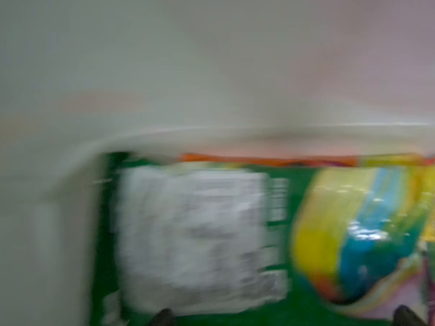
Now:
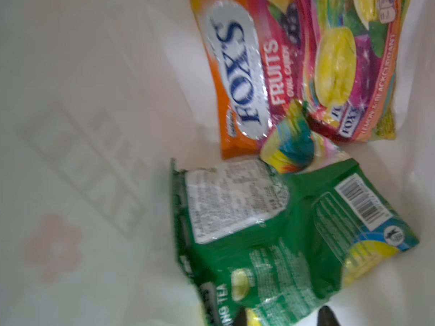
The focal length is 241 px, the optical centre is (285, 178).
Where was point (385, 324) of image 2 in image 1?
out of view
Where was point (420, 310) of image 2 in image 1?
out of view
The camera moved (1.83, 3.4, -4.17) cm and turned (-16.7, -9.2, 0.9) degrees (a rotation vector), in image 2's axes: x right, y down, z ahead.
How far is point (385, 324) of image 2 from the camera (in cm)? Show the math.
In image 1: out of view, so can't triangulate
Depth ≈ 18.1 cm
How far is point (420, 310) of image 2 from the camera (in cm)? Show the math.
In image 1: out of view, so can't triangulate
Depth ≈ 17.9 cm
